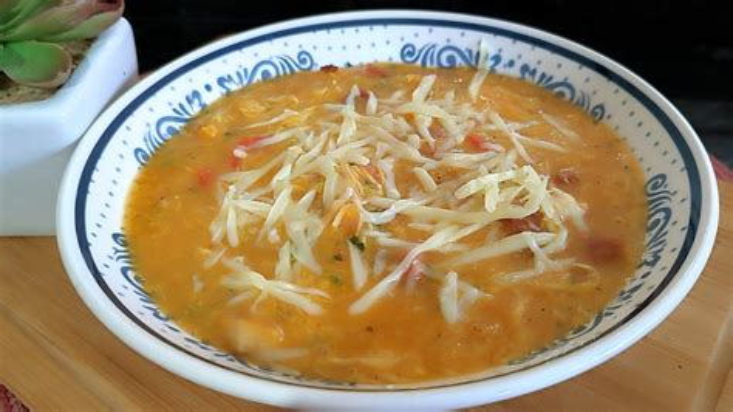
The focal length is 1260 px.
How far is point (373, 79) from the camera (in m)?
0.52
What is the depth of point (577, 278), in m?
0.41
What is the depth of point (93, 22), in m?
0.46
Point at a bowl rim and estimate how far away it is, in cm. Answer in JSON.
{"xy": [387, 395], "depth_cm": 34.3}
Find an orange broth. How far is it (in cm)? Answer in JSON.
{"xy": [409, 307], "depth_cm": 39.4}
